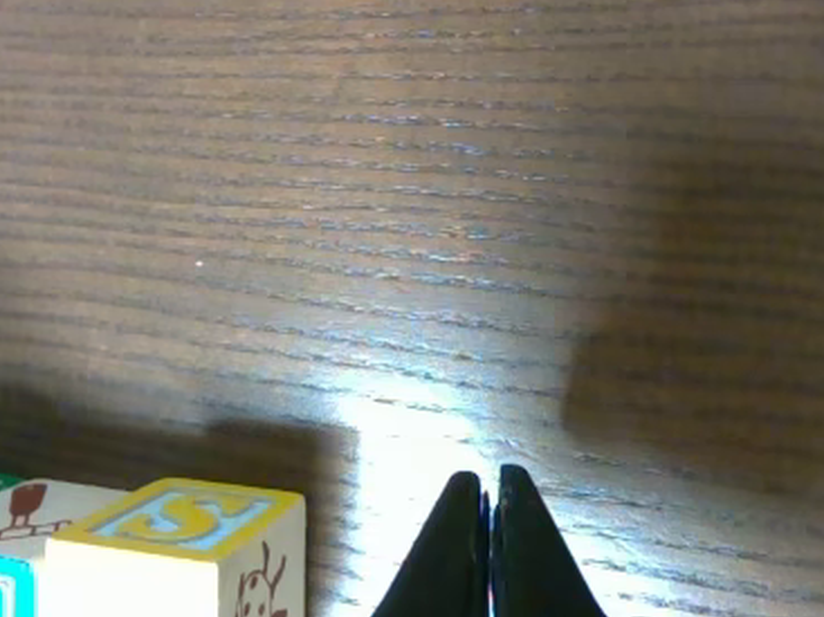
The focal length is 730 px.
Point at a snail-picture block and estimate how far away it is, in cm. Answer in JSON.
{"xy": [176, 568], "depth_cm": 10.2}
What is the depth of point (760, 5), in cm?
11.2
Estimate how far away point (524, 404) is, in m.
0.122
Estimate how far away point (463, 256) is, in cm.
12.4
